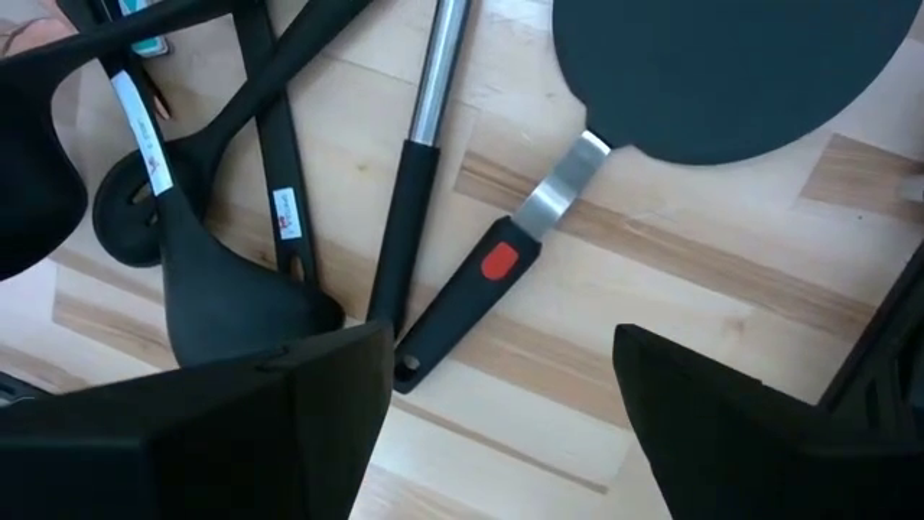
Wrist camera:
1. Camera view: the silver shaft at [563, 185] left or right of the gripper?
Right
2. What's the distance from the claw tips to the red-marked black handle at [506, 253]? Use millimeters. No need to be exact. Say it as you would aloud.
One hundred seventeen millimetres
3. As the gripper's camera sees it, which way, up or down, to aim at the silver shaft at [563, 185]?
Up
